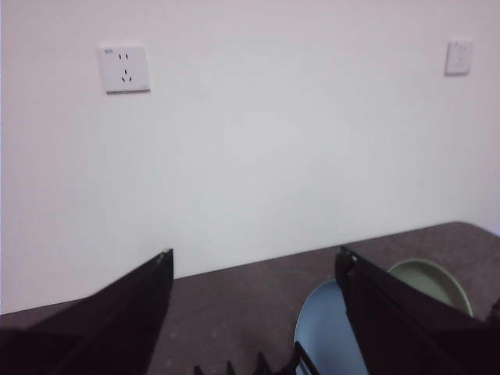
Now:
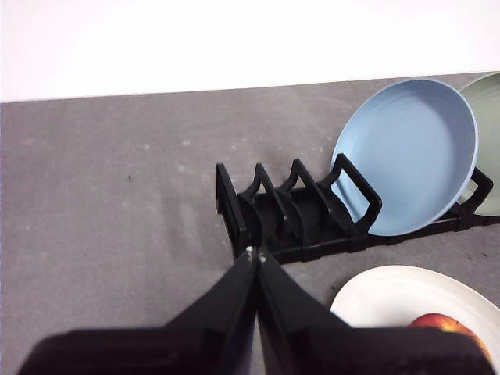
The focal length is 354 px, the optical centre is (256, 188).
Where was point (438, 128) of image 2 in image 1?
hidden
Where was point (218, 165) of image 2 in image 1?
[195, 367]
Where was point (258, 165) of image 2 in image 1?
[228, 363]
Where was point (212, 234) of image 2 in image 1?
out of view
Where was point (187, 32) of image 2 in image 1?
[174, 236]
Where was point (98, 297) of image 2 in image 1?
out of view
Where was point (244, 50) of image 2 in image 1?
[222, 241]
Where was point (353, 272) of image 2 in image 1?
out of view
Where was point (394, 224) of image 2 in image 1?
out of view
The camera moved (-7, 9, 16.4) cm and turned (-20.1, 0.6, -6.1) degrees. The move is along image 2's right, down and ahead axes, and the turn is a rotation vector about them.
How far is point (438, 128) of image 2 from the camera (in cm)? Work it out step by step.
Same point in image 1: hidden, so can't triangulate
Depth ≈ 42.2 cm
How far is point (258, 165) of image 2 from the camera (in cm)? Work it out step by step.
Same point in image 1: (228, 363)
Lens distortion: small
Without the rotation = (228, 363) rotated by (20.1, -0.6, 6.1) degrees = (217, 223)
Parallax in y = 223 - 165 = 58 px
Pixels from centre = 223 - 188 = 35 px
Depth = (focal length * move down - pixels from centre * move ahead) / parallax = (354 * 9 - 35 * 16.4) / 58 = (3186 - 574) / 58 = 2612 / 58 = 45.0 cm
